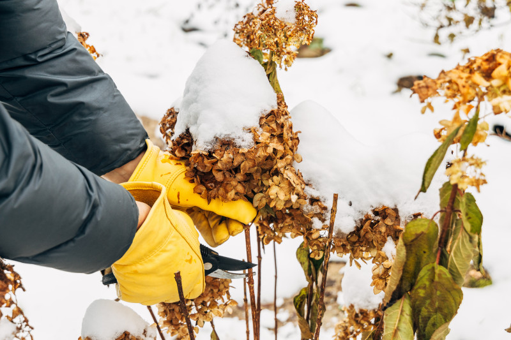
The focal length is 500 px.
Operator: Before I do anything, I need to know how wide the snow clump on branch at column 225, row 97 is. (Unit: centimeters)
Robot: roughly 13.5 centimetres
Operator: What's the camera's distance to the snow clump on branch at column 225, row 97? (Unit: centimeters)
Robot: roughly 63.2 centimetres
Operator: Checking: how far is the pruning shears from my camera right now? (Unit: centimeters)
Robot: roughly 69.4 centimetres
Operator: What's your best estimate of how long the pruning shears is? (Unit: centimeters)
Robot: roughly 21.4 centimetres
